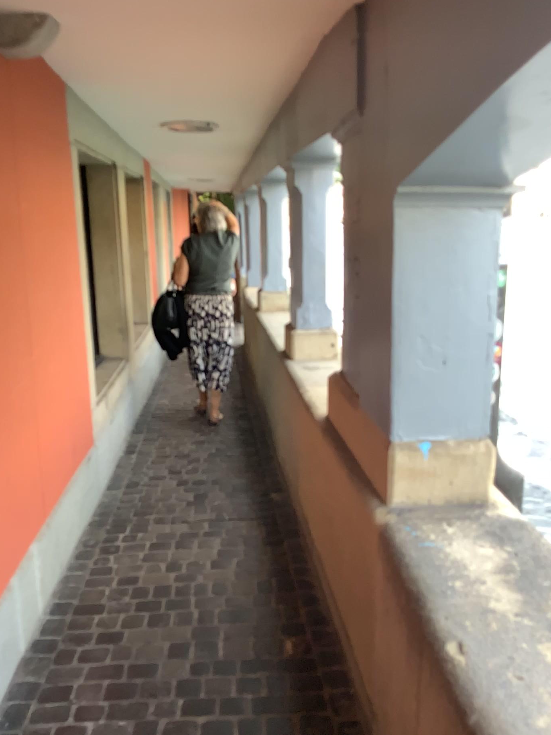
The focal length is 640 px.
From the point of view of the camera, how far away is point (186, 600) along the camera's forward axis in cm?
251

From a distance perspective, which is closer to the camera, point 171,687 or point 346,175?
point 346,175

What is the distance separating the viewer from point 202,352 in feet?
15.3

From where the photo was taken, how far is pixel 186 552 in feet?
9.46

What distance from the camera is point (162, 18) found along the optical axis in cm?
212

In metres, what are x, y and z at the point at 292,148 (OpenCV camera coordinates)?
(0.09, -1.16, 3.35)

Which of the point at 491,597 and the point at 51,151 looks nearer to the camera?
the point at 491,597

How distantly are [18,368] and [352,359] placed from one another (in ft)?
3.88

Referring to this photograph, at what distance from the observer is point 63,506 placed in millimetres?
2750

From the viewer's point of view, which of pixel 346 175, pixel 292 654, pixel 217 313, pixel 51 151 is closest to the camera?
pixel 346 175

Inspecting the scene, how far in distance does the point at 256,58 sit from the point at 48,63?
843mm

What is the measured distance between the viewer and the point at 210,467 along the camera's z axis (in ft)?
12.9

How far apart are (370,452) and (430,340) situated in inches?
16.2

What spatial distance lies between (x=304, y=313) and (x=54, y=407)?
5.46 feet

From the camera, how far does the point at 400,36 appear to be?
4.79ft

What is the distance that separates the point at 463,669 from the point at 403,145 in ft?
3.66

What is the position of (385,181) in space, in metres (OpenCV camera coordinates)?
(0.30, -0.50, 1.72)

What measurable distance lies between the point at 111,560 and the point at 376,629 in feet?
4.79

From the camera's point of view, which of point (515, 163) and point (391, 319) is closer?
point (515, 163)

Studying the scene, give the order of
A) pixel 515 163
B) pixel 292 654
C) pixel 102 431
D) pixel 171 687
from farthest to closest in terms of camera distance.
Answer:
pixel 102 431 > pixel 292 654 > pixel 171 687 > pixel 515 163

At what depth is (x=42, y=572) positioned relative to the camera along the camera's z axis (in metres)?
2.48

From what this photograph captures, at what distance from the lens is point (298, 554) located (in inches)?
112

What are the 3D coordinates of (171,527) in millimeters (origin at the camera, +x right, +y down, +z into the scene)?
(-505, 780, 3113)
